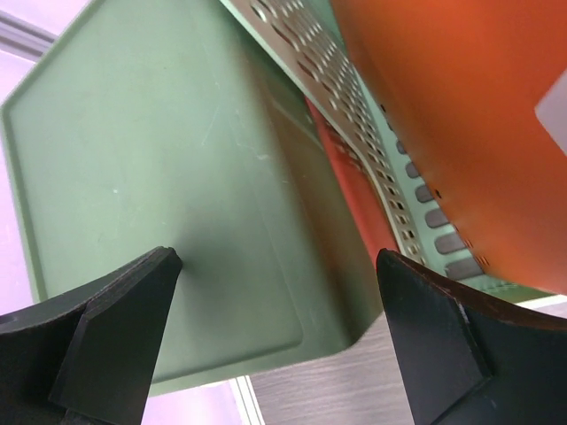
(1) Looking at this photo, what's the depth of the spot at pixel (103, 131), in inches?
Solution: 6.9
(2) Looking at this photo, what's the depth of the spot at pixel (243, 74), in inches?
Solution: 5.4
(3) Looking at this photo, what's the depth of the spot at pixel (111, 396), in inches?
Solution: 3.6
